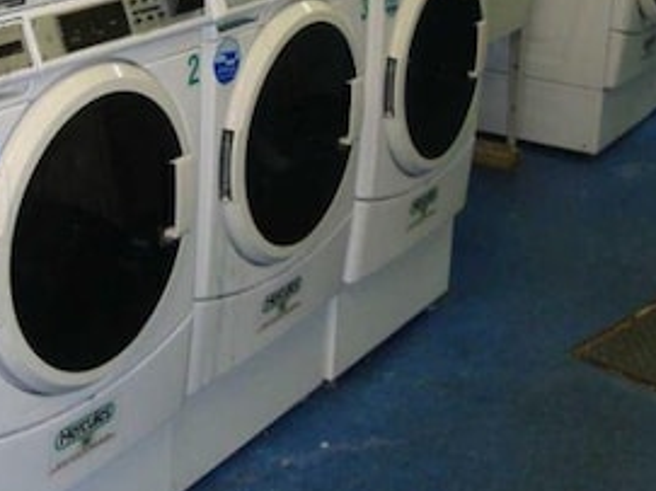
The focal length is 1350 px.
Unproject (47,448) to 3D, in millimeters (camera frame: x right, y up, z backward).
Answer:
(-432, -311, -2089)

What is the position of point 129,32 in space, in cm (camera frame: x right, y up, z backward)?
(-30, 32, -201)

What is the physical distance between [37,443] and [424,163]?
126 centimetres

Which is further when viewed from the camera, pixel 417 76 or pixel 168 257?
pixel 417 76

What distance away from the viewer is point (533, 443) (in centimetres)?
285

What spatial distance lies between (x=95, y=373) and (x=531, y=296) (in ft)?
5.39

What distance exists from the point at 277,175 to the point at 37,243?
0.66 m

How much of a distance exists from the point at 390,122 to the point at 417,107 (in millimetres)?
151

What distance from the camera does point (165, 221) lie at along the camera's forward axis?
7.19 feet

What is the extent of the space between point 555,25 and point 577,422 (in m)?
1.90

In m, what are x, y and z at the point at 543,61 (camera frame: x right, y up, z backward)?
(0.72, 0.62, -4.53)

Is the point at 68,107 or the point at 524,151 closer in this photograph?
the point at 68,107

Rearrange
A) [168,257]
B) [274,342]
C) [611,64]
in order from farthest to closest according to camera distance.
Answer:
[611,64]
[274,342]
[168,257]

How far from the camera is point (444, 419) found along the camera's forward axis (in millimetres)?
2915

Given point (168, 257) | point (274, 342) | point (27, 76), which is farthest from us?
point (274, 342)

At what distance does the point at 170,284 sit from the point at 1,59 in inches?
23.6

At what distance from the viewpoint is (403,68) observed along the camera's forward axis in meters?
2.80

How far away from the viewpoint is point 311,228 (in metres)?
2.69

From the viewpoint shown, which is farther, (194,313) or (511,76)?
(511,76)

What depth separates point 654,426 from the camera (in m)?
2.94

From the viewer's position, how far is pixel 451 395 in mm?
3015

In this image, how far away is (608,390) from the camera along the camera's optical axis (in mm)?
3071

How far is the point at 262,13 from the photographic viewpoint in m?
2.36
